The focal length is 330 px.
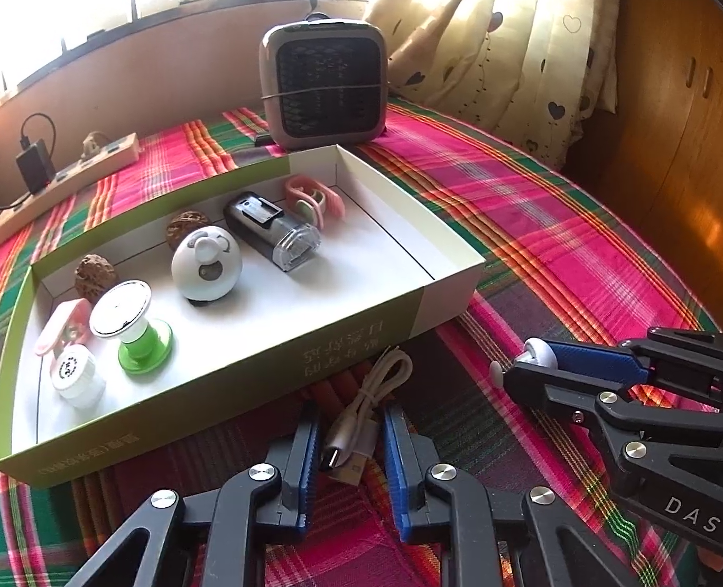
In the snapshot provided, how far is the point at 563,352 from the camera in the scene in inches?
4.96

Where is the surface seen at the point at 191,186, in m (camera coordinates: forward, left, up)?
(0.181, 0.108, 0.071)

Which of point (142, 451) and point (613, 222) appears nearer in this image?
point (142, 451)

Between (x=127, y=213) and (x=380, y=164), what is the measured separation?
0.694ft

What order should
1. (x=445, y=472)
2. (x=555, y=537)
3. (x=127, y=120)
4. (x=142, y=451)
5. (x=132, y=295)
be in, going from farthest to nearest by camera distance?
(x=127, y=120) > (x=132, y=295) > (x=142, y=451) > (x=445, y=472) > (x=555, y=537)

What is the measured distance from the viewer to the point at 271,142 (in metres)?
0.314

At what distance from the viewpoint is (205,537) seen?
5.6cm

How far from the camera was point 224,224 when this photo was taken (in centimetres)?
20.4

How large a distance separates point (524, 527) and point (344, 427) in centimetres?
7.2

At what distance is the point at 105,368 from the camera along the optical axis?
4.95 inches

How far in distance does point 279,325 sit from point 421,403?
0.244 ft

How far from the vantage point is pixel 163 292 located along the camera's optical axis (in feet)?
0.530

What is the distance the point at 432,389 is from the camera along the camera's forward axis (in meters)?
0.134

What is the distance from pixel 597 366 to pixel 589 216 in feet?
0.715

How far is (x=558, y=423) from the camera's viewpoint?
122mm

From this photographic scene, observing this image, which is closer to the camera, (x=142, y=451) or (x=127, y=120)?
(x=142, y=451)

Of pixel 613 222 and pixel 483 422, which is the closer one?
pixel 483 422

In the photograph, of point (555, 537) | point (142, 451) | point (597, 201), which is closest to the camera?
point (555, 537)

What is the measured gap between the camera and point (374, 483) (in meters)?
0.105

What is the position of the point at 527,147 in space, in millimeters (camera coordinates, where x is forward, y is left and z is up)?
(751, -454, 413)

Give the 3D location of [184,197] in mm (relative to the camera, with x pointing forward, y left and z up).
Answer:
(183, 113, 65)

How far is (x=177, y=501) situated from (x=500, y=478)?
11.5 centimetres

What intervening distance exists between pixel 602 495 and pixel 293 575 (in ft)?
0.446
